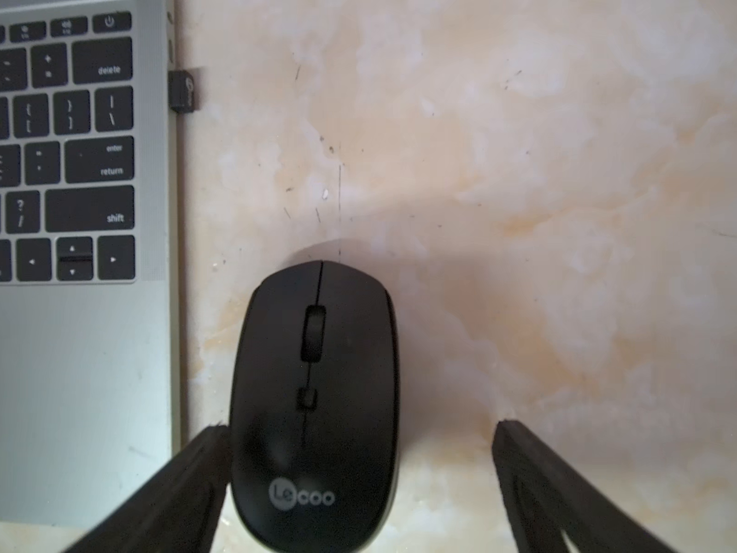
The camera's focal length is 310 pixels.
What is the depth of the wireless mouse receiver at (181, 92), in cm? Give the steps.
True size: about 1.7 cm
Edges: (181, 70), (181, 113)
Size in pixels = 113 - 70 = 43 px
Depth = focal length * true size / size in pixels = 310 * 1.7 / 43 = 12.3 cm
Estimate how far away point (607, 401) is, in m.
0.12
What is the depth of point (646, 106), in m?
0.12
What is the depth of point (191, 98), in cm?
13.0
